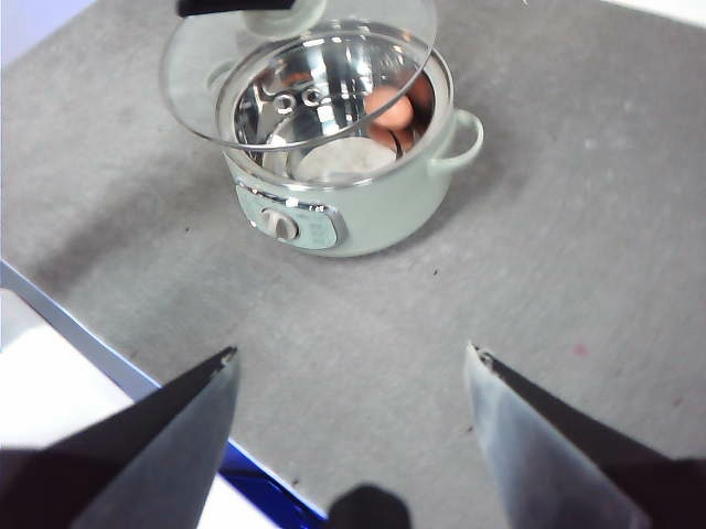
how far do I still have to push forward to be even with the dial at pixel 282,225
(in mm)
335

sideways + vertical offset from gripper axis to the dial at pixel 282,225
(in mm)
left 74, down 64

